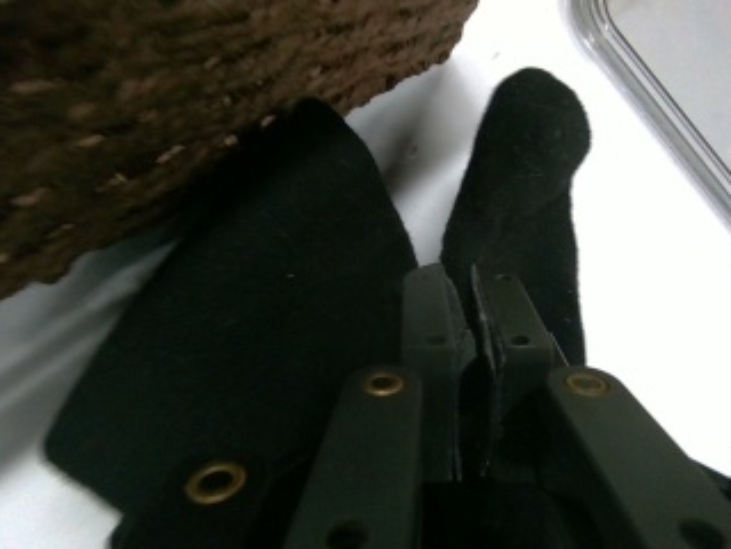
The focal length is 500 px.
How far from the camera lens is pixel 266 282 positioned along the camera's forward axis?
0.369 feet

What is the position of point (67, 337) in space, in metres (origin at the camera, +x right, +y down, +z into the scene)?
(-0.070, 0.015, 0.123)

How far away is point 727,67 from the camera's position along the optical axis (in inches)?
7.92

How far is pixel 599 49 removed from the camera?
7.30 inches

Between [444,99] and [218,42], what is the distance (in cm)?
9.1

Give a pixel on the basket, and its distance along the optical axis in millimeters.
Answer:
[97,138], 96 millimeters

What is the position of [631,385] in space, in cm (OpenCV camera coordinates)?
(8.6, 3.6, 15.3)

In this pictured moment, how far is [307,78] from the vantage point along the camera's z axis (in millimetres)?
121

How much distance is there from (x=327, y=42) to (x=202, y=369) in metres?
0.078

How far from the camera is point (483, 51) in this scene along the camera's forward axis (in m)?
0.173

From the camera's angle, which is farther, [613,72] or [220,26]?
[613,72]

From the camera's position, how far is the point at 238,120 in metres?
0.117

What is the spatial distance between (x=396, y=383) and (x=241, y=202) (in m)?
0.072

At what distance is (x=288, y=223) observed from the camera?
0.381 feet

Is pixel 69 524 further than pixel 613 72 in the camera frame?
No

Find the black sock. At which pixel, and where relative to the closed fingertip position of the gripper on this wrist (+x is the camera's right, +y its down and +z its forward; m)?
(270,321), offset (-0.041, 0.004, 0.000)

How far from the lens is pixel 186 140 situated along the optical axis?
0.111 metres

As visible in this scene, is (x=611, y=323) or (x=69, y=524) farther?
(x=611, y=323)

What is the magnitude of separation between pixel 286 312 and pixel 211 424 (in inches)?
1.12
